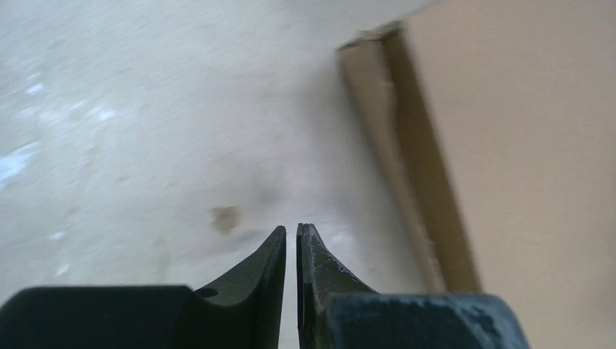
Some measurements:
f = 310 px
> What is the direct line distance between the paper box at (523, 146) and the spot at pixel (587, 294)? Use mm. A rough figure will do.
111 mm.
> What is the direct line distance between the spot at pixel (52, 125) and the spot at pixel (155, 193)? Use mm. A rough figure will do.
50 mm.
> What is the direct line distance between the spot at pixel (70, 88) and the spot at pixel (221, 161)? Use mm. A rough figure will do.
71 mm.
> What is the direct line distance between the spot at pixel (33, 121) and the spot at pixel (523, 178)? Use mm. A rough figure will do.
237 mm.
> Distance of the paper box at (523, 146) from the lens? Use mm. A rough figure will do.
166 mm.
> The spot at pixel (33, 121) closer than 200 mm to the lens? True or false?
True.
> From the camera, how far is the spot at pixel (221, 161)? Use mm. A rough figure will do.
160 mm.
